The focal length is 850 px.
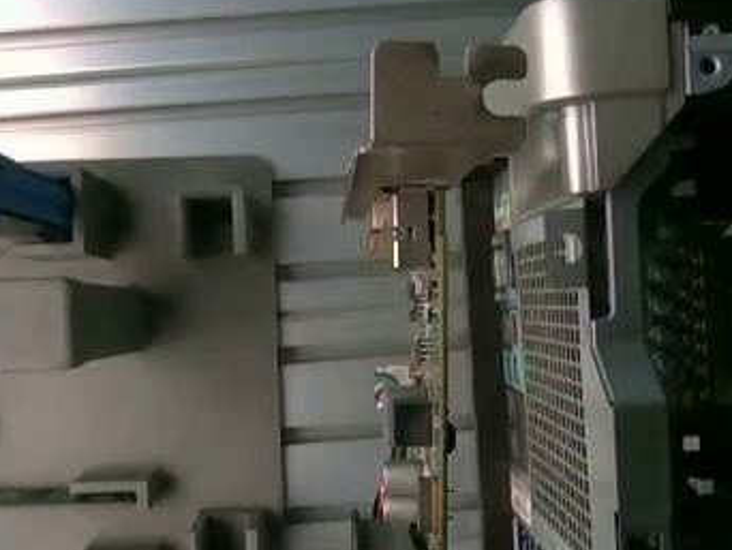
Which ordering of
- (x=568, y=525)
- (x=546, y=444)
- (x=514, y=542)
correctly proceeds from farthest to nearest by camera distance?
1. (x=514, y=542)
2. (x=546, y=444)
3. (x=568, y=525)

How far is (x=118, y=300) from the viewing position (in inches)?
13.59

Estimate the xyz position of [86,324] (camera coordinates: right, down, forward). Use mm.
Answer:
(-94, 17, 282)

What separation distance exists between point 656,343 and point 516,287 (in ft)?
0.278

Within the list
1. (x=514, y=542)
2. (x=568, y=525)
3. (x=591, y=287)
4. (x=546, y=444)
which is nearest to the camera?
(x=591, y=287)

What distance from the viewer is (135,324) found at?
1.240ft

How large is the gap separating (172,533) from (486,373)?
0.558 feet

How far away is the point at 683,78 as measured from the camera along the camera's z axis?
249 millimetres

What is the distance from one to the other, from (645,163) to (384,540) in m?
0.158

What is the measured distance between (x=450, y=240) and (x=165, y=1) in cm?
17.8

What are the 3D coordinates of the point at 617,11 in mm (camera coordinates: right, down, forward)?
(71, -74, 246)

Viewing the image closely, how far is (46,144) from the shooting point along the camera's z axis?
410 millimetres

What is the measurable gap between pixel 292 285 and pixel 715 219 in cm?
20.1

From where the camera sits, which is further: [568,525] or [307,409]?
[307,409]

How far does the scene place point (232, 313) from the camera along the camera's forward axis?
0.403m

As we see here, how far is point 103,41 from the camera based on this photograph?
41.2 centimetres

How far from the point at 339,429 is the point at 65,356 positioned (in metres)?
0.175

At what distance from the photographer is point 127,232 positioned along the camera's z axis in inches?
15.85

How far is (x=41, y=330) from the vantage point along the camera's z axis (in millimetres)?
261

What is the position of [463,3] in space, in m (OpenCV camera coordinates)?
(0.046, -0.129, 0.415)

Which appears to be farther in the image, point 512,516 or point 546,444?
point 512,516

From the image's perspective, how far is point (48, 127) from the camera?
1.345ft

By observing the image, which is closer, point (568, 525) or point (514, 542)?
point (568, 525)
